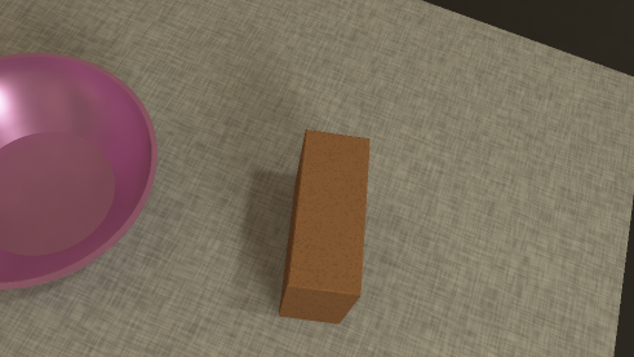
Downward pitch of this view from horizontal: 61°
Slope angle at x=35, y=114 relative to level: 45°
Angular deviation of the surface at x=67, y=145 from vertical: 90°
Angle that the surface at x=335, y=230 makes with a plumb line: 90°
